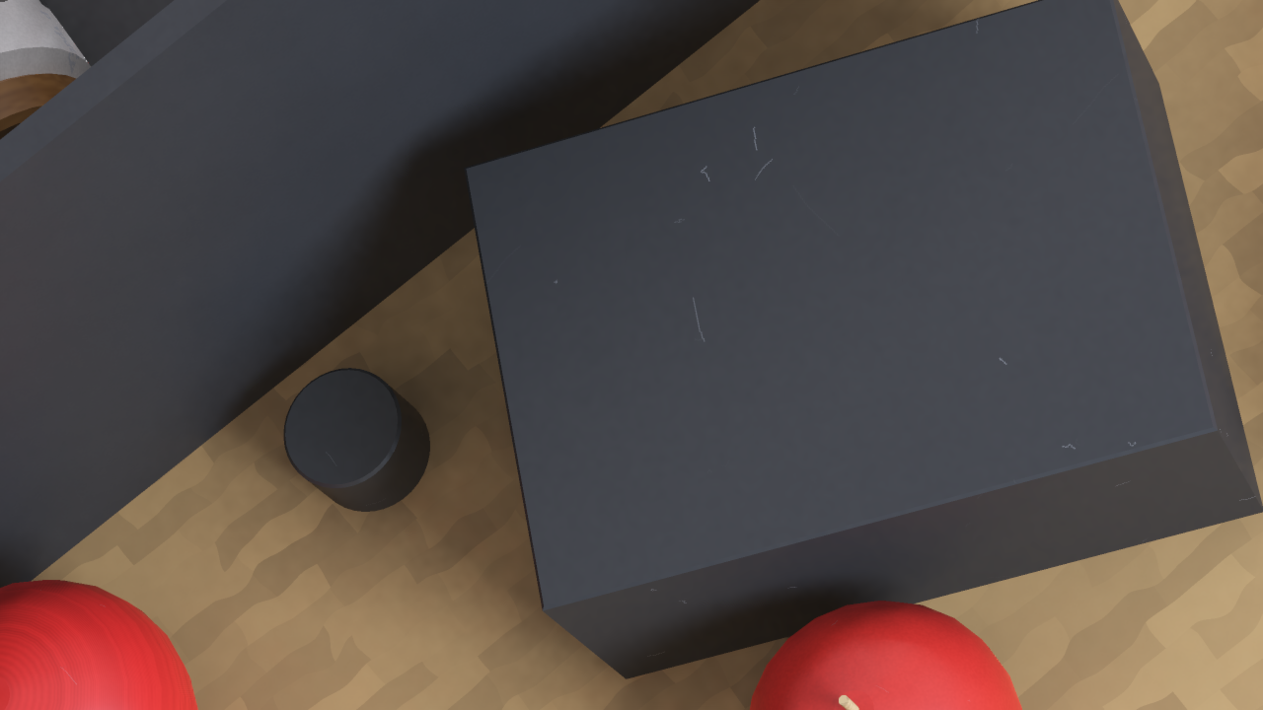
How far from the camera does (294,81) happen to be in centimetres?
105.6

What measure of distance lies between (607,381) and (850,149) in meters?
0.083

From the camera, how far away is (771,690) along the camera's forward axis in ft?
3.415

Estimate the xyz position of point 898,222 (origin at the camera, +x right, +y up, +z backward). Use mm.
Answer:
(66, 33, -1051)

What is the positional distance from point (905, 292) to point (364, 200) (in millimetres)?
158

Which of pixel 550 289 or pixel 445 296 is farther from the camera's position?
pixel 445 296

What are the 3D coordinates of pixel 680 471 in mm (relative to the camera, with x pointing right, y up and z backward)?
(12, -29, -1047)

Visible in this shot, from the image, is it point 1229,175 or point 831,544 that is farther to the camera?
point 1229,175

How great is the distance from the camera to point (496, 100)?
3.676 ft

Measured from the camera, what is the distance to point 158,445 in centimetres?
115.5

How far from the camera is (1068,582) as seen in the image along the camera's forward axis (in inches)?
42.73

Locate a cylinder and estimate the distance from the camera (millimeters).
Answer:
(356, 440), 1129 millimeters

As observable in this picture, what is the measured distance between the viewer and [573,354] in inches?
41.94

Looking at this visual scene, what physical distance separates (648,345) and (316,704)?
15.0cm

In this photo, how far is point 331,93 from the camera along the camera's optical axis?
1.070 m

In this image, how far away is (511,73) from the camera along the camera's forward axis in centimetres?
111.4

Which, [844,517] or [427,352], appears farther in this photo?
[427,352]

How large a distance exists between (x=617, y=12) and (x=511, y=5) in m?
0.043
